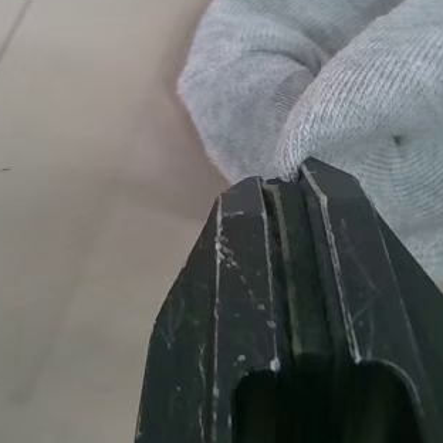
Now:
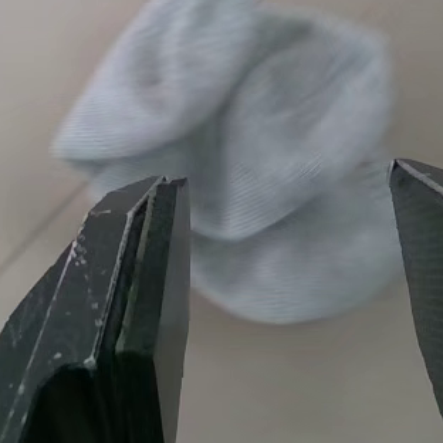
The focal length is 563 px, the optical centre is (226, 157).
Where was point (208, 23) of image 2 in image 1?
moved
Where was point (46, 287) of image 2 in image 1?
on the gripper
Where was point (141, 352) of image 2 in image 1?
on the gripper
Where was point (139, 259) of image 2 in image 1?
on the gripper
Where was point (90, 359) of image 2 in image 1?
on the gripper
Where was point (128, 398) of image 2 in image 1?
on the gripper
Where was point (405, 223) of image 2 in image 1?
on the gripper
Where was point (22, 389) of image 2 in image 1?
on the gripper
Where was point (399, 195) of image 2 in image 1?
on the gripper
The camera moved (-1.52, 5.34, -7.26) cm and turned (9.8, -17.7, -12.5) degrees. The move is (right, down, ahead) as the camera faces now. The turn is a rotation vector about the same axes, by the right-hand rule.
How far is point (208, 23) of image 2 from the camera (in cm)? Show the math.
Match in image 1: it moved, so can't triangulate
Depth ≈ 15.9 cm
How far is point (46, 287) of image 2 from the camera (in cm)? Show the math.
Match in image 1: it moves with the camera, so can't triangulate
Depth ≈ 6.5 cm
